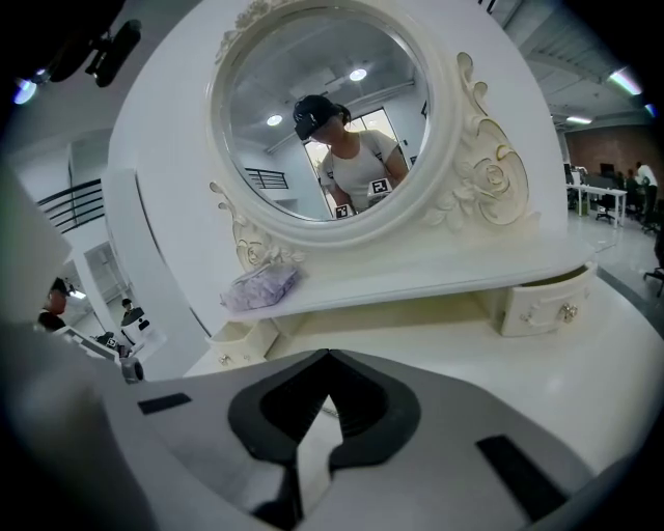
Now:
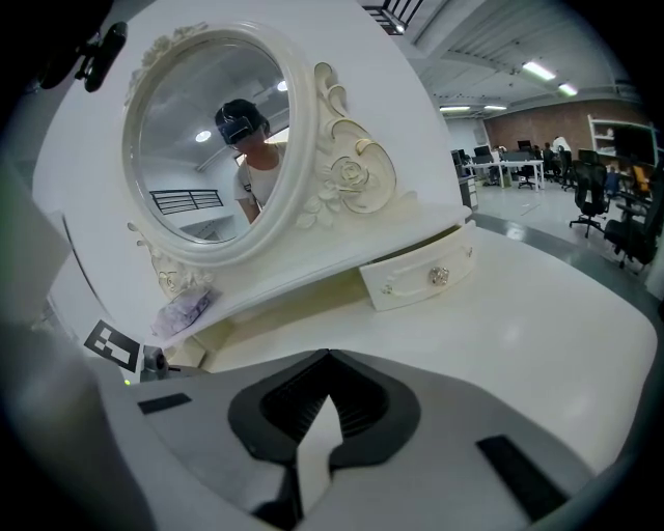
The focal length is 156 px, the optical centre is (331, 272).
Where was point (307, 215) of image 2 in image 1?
[437, 211]
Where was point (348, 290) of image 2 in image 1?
[462, 306]
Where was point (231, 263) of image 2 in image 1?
[333, 247]
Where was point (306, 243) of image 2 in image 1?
[426, 242]
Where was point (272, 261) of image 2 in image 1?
[381, 255]
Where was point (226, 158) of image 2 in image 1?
[295, 143]
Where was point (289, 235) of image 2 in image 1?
[411, 230]
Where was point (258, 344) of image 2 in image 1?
[351, 344]
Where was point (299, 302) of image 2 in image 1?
[398, 305]
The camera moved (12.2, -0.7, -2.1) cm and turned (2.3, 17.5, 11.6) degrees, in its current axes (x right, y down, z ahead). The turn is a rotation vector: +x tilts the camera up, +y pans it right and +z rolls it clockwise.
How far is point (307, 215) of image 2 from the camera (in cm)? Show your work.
Same point in image 1: (437, 211)
Lens distortion: too large to triangulate
Depth by eye ≈ 28.4 cm
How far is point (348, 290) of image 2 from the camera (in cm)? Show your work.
Same point in image 1: (462, 306)
Lens distortion: too large to triangulate
Depth by eye ≈ 29.4 cm
